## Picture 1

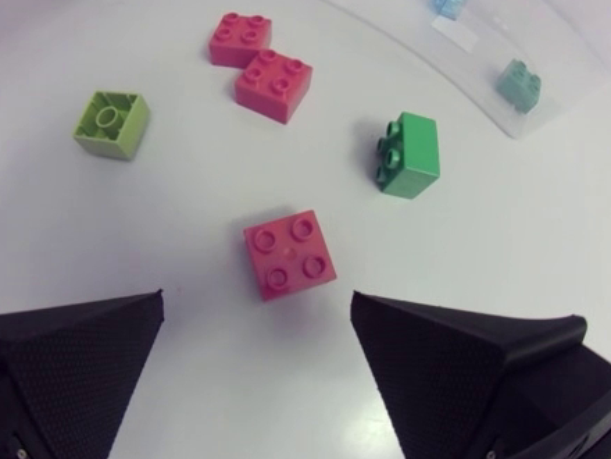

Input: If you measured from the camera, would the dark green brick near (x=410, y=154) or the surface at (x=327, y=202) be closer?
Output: The dark green brick near (x=410, y=154)
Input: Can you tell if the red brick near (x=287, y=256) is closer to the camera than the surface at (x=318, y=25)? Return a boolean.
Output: True
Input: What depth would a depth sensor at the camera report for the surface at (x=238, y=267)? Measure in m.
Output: Approx. 0.144m
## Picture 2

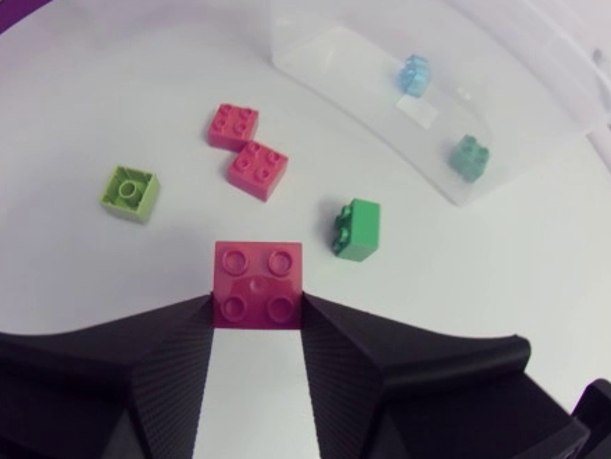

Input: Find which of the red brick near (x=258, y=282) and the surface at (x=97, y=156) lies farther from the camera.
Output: The surface at (x=97, y=156)
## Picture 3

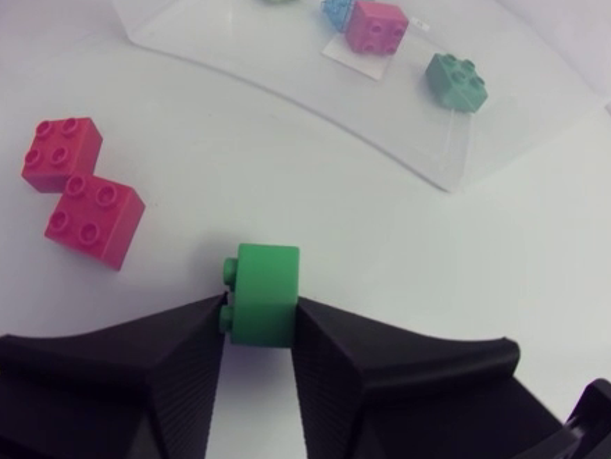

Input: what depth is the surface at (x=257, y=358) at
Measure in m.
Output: Approx. 0.115m
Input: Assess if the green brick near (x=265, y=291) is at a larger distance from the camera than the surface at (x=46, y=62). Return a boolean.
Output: False
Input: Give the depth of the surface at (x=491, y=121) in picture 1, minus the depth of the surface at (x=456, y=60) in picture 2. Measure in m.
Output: 0.036m
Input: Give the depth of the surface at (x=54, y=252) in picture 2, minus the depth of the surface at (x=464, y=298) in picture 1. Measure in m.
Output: 0.024m
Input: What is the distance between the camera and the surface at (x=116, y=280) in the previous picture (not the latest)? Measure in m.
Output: Approx. 0.183m
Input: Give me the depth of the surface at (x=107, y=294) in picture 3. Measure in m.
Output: Approx. 0.109m
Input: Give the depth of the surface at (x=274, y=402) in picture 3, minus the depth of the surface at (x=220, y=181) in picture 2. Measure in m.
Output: -0.114m
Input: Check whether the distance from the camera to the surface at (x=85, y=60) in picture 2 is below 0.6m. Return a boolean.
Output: True
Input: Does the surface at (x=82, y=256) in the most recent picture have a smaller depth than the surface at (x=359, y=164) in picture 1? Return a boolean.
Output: True
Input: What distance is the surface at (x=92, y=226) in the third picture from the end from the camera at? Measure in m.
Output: Approx. 0.138m
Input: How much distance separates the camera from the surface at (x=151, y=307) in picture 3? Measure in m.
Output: Approx. 0.112m
